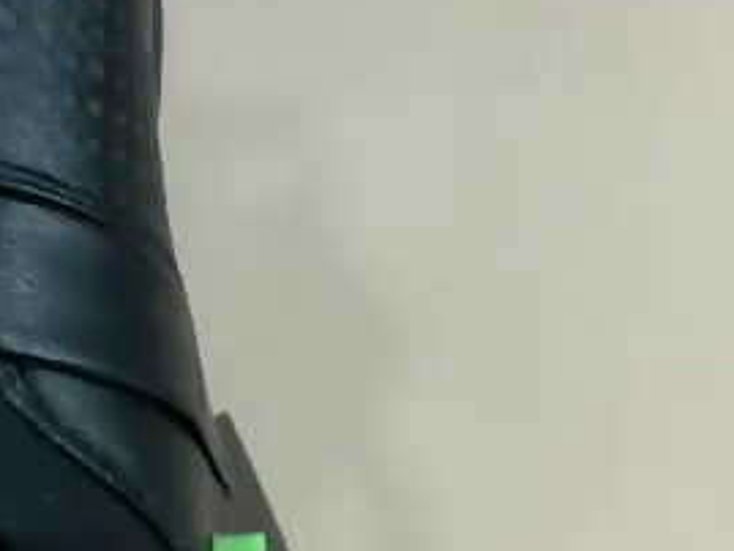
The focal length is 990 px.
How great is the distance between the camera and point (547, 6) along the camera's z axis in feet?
1.243

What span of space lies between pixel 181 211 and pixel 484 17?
0.455 ft

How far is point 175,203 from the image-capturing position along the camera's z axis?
364mm

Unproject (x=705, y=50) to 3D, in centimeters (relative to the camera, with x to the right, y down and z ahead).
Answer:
(14.2, -9.3, 39.0)

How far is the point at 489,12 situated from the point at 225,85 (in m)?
0.107

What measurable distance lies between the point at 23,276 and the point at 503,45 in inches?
11.46

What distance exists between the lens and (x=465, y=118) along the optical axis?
377 millimetres

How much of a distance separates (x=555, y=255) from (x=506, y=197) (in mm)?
30

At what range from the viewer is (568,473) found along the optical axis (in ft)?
1.296

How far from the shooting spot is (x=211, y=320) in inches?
14.54

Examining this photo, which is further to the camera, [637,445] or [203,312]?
[637,445]

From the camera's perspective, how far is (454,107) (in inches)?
14.82

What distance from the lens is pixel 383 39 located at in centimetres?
37.0

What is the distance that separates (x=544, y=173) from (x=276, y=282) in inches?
4.43

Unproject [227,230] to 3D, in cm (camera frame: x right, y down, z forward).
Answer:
(-5.2, -1.7, 36.7)

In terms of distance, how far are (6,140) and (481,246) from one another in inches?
10.78

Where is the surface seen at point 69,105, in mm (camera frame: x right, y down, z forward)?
(-41, -24, 131)

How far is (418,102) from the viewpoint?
374 millimetres

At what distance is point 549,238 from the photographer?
386mm
